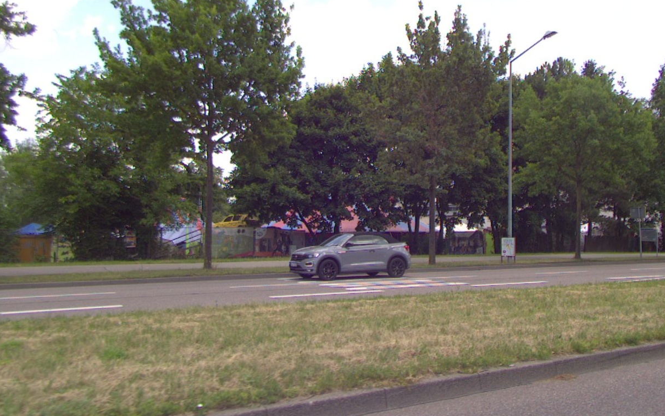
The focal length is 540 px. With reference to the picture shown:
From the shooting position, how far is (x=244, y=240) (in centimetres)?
3389

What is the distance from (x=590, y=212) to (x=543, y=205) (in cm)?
386

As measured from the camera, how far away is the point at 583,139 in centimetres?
2554

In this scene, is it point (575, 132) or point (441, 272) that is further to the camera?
point (575, 132)

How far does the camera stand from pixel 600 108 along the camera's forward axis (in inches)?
1014

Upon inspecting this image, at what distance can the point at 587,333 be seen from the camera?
587 centimetres

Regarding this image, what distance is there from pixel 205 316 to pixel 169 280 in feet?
30.1

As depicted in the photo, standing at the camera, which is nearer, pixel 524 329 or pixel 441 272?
pixel 524 329

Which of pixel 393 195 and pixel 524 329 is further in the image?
pixel 393 195

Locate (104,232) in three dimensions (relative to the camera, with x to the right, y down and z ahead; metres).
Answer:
(-11.87, 1.25, 28.68)

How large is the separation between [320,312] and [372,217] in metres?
25.0

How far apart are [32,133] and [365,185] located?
61.6ft

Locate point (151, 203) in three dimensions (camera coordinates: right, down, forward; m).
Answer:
(-8.99, -0.19, 27.33)

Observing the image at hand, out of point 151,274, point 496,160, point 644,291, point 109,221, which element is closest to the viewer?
point 644,291

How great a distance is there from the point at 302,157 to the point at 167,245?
925 cm

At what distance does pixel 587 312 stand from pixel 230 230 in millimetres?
27677

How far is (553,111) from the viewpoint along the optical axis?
29.4 metres

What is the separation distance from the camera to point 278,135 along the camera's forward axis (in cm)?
1978

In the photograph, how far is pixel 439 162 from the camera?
22780 millimetres

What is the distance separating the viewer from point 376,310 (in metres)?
7.81

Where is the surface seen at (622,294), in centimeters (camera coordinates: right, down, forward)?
(534, 153, 972)

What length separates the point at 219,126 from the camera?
67.4 ft

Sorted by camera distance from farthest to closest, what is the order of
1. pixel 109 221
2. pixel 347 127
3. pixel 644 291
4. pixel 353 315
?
pixel 347 127, pixel 109 221, pixel 644 291, pixel 353 315
